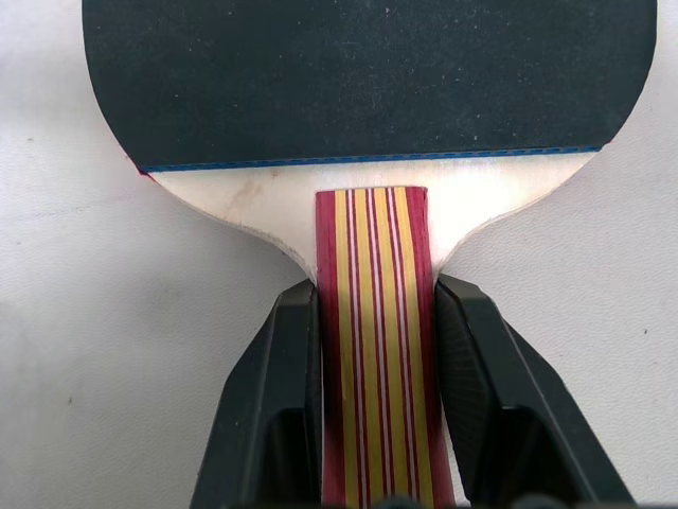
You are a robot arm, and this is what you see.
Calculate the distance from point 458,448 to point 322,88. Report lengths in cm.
7.8
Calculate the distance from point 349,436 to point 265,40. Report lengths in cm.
8.5
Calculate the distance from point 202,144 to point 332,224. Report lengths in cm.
3.5
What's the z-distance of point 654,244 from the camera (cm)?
12.5
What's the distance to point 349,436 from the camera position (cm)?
7.8
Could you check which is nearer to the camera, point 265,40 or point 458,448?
point 458,448
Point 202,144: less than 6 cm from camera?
nope
